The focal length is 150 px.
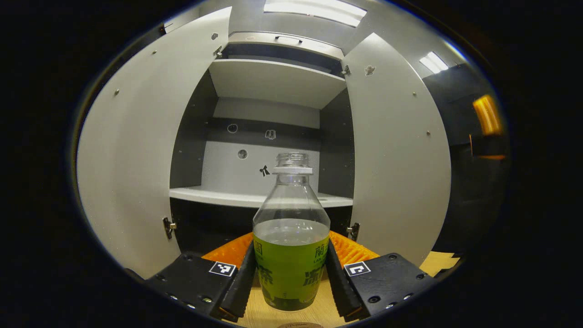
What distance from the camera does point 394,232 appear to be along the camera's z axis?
21.0 cm

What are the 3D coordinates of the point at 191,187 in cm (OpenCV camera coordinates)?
(-31.4, 7.2, 36.6)

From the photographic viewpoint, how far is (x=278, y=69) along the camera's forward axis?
14.17 inches

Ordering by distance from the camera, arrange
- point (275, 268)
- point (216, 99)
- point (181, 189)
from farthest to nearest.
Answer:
1. point (216, 99)
2. point (181, 189)
3. point (275, 268)

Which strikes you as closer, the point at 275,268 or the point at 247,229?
the point at 275,268

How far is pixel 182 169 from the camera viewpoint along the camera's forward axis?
305 mm

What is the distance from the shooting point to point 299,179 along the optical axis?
10.8 cm

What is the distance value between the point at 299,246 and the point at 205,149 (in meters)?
0.545

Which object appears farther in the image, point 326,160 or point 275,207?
point 326,160

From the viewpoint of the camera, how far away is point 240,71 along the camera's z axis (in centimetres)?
35.4

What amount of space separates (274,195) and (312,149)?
0.524m

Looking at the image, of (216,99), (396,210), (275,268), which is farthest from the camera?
(216,99)

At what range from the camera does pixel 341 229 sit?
0.377 m

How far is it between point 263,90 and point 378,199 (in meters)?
0.546

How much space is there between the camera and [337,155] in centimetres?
47.5

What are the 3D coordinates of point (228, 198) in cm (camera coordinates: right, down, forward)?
(-13.8, 7.5, 27.9)

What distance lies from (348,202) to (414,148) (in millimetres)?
219

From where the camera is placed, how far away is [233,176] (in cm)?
51.9

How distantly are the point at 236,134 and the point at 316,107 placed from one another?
0.370 meters

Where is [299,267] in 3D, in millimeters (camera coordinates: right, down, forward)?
(3, 80, 80)

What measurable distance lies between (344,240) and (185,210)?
40.2cm

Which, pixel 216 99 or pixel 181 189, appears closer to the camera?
pixel 181 189

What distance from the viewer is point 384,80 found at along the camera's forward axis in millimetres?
241
